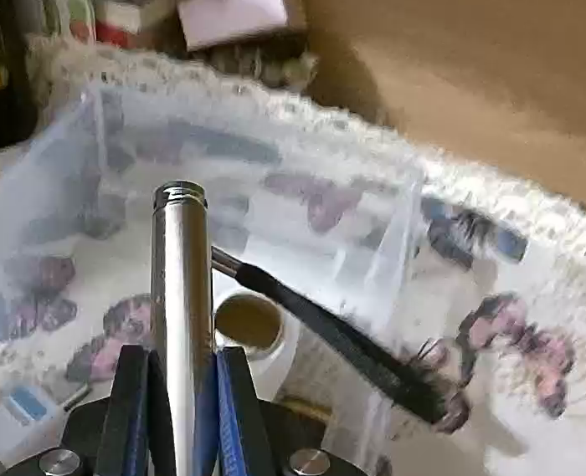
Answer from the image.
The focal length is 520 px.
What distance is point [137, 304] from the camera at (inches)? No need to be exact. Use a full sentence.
Along the camera's viewing axis, point [137, 304] is 9 inches out.

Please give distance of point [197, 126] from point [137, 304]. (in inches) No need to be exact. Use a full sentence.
The distance from point [197, 126] to point [137, 304] is 3 inches.

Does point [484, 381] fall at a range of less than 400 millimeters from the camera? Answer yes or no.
yes

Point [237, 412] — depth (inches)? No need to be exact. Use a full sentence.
Measured from the camera, point [237, 412] is 4 inches away.

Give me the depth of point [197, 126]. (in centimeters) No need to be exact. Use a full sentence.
Point [197, 126] sits 23 centimeters from the camera.

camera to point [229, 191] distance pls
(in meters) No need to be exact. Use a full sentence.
The distance between the lens and point [229, 191] is 0.26 meters.

